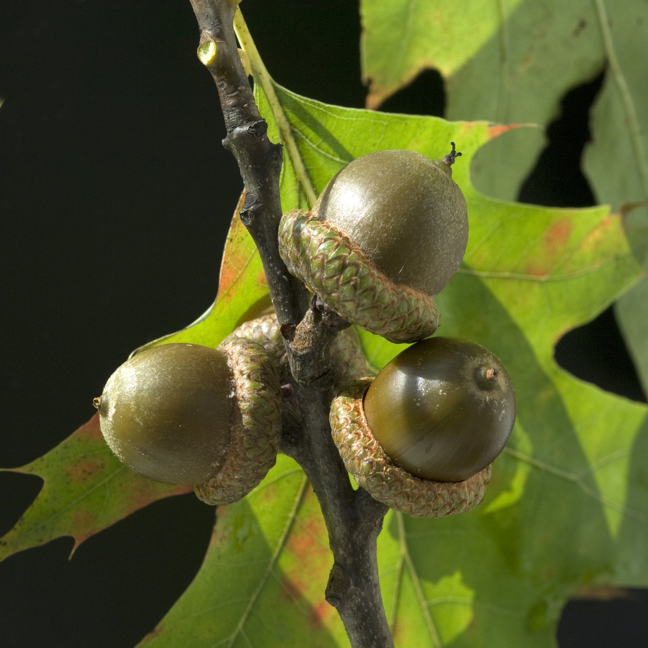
- which farther the spot at (15, 244) vs the olive-green acorn near (381, 241): the spot at (15, 244)
- the leaf stem near (275, 103) depth value: 14.5 cm
- the scaly acorn cap near (248, 423) depth estimate: 12.0 cm
